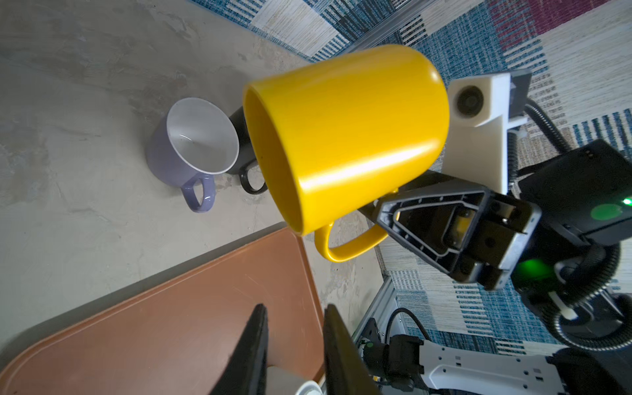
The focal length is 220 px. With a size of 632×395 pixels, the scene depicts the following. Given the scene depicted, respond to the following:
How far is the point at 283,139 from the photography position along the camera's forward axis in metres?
0.089

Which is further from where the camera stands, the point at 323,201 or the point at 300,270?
the point at 300,270

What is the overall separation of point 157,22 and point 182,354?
1.434 ft

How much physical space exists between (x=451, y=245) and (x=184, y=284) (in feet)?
0.967

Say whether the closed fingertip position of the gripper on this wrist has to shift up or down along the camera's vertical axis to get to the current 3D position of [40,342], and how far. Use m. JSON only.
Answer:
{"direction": "down", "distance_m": 0.067}

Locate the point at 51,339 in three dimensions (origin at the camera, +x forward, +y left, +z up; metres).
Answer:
(0.191, 0.217, -0.122)

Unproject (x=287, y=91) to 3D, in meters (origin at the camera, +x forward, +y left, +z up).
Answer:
(0.095, 0.007, 0.040)

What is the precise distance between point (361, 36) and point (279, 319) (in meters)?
0.773

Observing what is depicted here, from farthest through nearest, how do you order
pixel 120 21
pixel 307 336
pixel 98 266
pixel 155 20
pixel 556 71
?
pixel 556 71 → pixel 307 336 → pixel 155 20 → pixel 120 21 → pixel 98 266

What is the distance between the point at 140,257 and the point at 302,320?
0.292 m

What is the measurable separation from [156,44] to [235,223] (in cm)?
27.8

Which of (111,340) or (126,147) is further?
(126,147)

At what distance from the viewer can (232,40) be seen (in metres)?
0.452

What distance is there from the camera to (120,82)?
0.281 metres

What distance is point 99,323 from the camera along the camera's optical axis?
21.6 centimetres

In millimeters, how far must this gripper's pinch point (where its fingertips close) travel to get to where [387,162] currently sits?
77

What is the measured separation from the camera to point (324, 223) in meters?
0.113

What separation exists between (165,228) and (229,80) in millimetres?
281

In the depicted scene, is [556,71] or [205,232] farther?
[556,71]

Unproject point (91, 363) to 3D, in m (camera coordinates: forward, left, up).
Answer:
(0.206, 0.198, -0.152)

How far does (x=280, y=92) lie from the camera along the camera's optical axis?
9.4cm

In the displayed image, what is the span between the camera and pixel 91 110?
25.2 centimetres

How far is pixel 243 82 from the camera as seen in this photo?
44.8cm

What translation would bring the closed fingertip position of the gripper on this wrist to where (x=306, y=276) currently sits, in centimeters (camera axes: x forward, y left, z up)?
(35.7, -0.7, -11.4)

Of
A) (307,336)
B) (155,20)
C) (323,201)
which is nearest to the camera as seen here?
(323,201)

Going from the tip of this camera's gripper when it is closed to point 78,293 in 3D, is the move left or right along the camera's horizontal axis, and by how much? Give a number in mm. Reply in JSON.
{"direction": "left", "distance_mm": 215}

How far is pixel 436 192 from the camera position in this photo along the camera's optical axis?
0.153 metres
